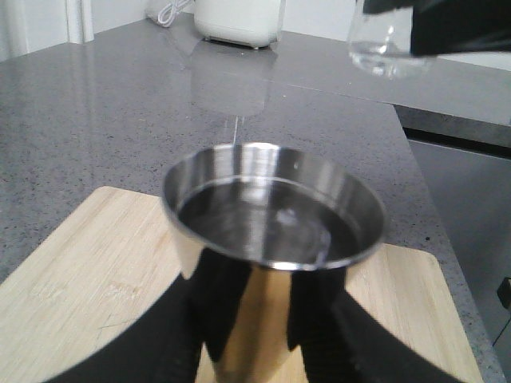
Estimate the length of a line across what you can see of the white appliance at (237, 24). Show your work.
True span ~ 20.7 cm
Edges: (195, 24), (282, 24)
Span in the image = 282 - 195 = 87 px
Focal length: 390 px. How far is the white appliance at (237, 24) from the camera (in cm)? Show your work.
Distance from the camera = focal length * true span / span in the image = 390 * 20.7 / 87 = 92.8 cm
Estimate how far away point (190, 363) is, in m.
0.10
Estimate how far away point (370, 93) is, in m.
0.76
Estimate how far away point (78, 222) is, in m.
0.28
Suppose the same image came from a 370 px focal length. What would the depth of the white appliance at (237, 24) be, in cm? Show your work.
Distance from the camera = focal length * true span / span in the image = 370 * 20.7 / 87 = 88.0 cm
